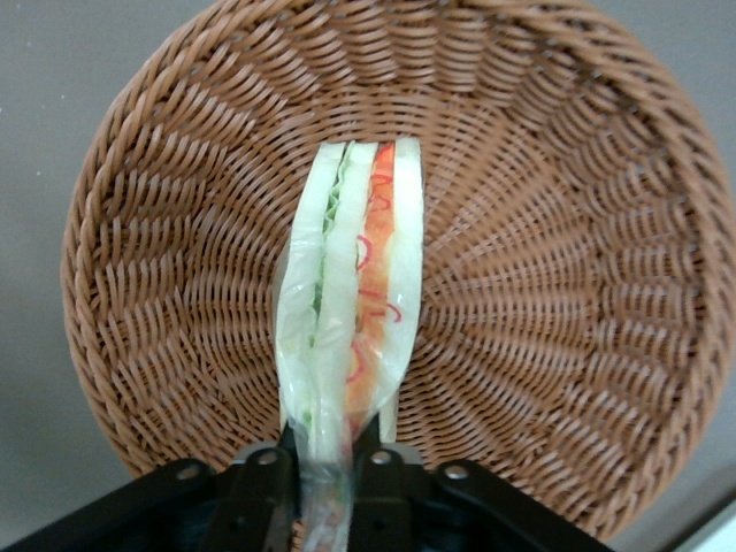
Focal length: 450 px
What's the distance from my viewpoint to the spot at pixel <303, 366> (cm)? It's 14.0 cm away.
Tell me the distance between the camera and the spot at pixel <528, 381>. I need it in cm. The depth is 23.6 cm.
What is the distance between the camera and the spot at pixel <48, 535> (cm)? Somewhere near 9.0 cm.
Which is nearest the camera out of the spot at pixel <400, 201> and the spot at pixel <401, 106>? The spot at pixel <400, 201> is the nearer one.
